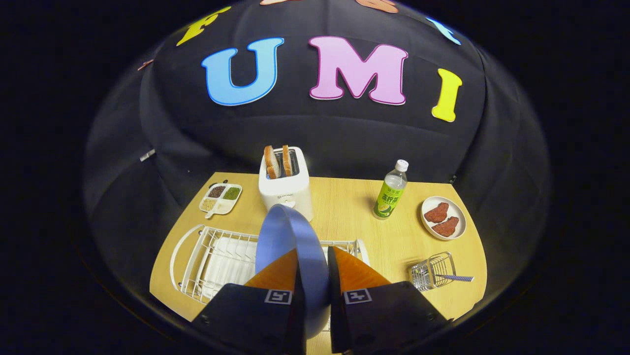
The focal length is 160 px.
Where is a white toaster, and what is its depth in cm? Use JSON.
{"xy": [285, 190], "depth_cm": 33.7}
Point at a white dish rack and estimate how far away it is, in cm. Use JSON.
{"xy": [222, 259], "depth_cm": 32.3}
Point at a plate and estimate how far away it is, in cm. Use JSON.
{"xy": [454, 212], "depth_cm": 44.1}
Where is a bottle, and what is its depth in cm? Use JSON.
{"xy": [394, 183], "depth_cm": 36.7}
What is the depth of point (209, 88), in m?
0.368
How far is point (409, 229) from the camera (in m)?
0.421
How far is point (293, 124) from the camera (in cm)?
51.7
